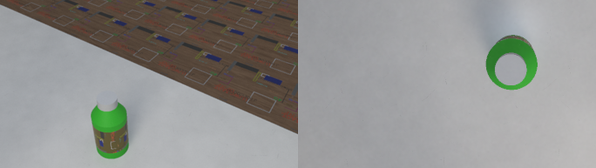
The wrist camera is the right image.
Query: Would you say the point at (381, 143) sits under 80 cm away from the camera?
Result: Yes.
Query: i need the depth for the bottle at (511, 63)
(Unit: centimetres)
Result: 29.5
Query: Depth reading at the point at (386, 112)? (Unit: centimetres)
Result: 45.8
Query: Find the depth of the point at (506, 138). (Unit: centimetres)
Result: 42.7
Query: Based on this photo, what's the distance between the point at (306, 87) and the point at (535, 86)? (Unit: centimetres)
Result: 34.9
